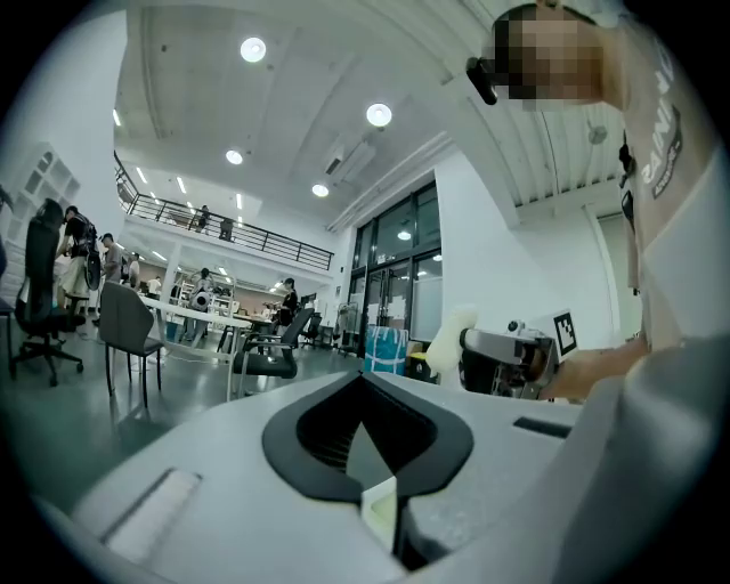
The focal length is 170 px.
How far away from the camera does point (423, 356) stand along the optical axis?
2.368m

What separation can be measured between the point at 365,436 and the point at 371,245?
4.966 m

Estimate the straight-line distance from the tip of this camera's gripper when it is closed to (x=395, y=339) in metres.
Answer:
2.290

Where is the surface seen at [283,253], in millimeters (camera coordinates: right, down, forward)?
(-2794, -1240, 5858)

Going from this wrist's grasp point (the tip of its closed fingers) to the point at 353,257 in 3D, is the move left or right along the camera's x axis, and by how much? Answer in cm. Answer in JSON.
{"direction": "left", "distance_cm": 29.9}

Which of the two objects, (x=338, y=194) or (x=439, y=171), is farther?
(x=338, y=194)

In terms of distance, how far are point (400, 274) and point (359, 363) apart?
2354 mm

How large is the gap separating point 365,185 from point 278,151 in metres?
3.034

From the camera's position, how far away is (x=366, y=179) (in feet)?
16.524

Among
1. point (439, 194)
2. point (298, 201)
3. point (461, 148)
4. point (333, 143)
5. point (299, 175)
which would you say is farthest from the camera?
point (298, 201)

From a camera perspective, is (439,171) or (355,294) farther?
(355,294)

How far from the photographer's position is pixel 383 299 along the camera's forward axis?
440.5 centimetres

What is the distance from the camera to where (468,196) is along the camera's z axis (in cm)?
260.4

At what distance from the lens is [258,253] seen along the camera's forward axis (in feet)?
16.717

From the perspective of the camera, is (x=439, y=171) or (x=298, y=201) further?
(x=298, y=201)

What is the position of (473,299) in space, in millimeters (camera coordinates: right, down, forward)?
(1682, 168, 2312)

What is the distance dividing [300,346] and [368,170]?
5.895 metres

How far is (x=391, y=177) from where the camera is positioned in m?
4.186

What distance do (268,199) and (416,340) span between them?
6.850 meters

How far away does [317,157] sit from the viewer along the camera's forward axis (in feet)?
15.121

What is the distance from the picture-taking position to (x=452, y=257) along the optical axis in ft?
8.981

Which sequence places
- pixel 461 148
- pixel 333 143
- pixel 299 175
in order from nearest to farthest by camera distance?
pixel 461 148
pixel 333 143
pixel 299 175

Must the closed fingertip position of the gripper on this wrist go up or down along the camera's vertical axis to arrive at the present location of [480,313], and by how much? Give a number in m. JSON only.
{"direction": "down", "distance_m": 0.306}

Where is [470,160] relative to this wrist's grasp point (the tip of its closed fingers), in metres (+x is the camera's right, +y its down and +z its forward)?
(0.987, -1.221, 1.095)

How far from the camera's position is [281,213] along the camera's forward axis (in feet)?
19.322

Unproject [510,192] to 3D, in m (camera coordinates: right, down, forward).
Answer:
(1.908, -1.230, 1.631)

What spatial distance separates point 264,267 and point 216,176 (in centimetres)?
402.1
